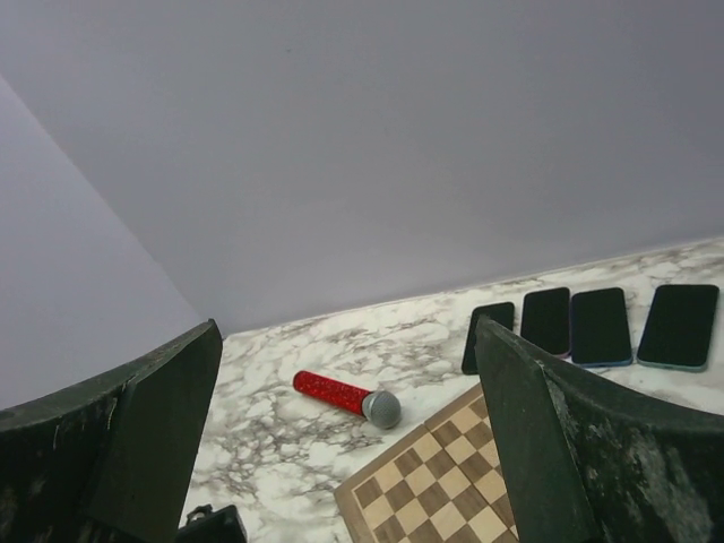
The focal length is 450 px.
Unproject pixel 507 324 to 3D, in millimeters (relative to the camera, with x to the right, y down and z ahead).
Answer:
(223, 78, 695)

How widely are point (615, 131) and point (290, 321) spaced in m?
0.741

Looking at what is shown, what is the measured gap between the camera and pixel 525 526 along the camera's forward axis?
0.103 m

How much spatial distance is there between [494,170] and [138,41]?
63.6cm

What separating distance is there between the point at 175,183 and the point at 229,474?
57.0 centimetres

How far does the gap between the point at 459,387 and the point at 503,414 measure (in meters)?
0.544

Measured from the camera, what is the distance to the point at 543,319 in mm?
663

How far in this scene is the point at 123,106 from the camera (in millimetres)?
831

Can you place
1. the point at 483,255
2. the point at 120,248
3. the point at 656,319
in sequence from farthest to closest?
1. the point at 120,248
2. the point at 483,255
3. the point at 656,319

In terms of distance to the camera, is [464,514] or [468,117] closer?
[464,514]

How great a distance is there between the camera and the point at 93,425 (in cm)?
8.3

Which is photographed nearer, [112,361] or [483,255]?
[483,255]

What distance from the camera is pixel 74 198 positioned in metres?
0.916

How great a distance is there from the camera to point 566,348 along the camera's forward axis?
0.597 metres

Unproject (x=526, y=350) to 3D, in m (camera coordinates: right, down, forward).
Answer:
(0.040, 0.019, 0.111)

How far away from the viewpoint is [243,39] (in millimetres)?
693

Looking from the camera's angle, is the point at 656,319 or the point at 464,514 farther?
the point at 656,319

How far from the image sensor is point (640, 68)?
0.569 meters

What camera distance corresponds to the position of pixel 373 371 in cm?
75.5

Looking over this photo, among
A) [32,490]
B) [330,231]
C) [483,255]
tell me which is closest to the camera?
[32,490]

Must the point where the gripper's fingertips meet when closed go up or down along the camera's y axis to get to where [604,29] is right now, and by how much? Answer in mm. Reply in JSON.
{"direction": "up", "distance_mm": 329}

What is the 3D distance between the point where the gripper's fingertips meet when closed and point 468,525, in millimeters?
395

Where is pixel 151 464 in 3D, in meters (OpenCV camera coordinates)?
(-0.050, 0.045, 0.104)

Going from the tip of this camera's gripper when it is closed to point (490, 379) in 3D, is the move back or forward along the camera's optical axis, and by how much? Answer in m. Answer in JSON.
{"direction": "back", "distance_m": 0.020}

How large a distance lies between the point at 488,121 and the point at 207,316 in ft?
2.694

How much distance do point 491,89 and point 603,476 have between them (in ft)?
2.144

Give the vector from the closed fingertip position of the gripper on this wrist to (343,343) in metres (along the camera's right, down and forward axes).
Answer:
(-0.036, 0.115, 0.716)
